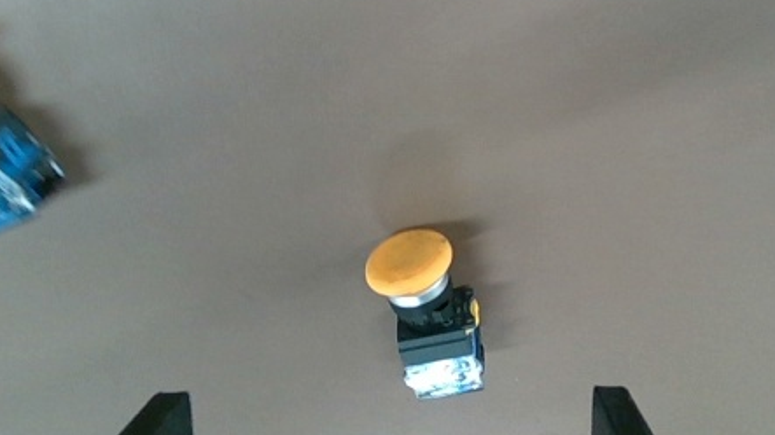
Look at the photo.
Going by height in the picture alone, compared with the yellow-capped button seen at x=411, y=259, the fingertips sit lower.
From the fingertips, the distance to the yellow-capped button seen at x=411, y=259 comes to 0.126 meters.
